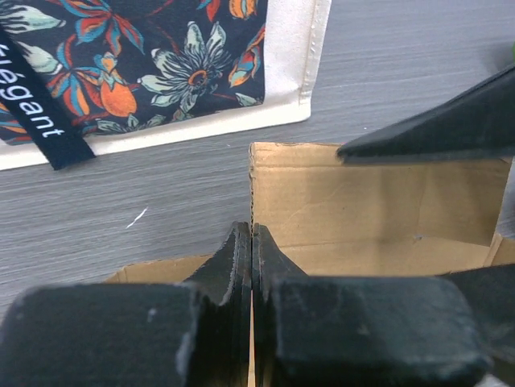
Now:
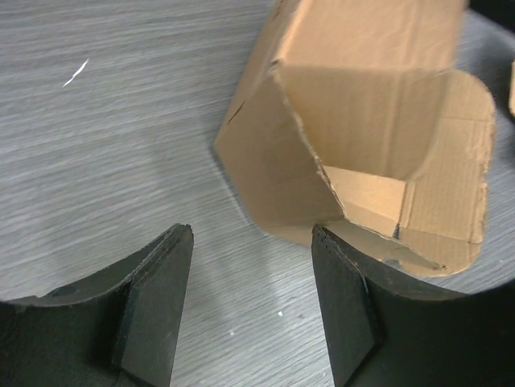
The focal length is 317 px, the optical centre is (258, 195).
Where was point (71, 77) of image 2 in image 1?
[133, 221]
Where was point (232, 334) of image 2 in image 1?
out of view
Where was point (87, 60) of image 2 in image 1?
[147, 207]
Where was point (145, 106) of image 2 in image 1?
[184, 246]
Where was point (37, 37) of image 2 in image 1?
[116, 190]
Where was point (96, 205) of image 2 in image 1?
hidden
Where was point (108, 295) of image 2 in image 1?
on the gripper
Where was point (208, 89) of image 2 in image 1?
hidden
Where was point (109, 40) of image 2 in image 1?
[166, 191]
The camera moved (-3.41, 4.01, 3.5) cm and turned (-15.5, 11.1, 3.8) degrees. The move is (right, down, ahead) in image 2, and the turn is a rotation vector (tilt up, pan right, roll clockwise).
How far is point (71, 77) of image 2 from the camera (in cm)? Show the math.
Match in image 1: (133, 221)
Lens distortion: small
With the camera's turn undone = (133, 221) rotated by (15.5, -11.1, -3.8) degrees = (52, 144)
Shift in y = 144 - 77 = 67 px
Pixels from centre = 144 - 195 = -51 px
Depth = (focal length * move down - pixels from centre * move ahead) / shift = (317 * 4.01 - (-51) * 3.5) / 67 = (1271.17 - (-178.5)) / 67 = 1449.67 / 67 = 21.6 cm
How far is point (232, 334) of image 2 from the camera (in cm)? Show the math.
Match in image 1: out of view, so can't triangulate
Depth by eye: about 20.1 cm
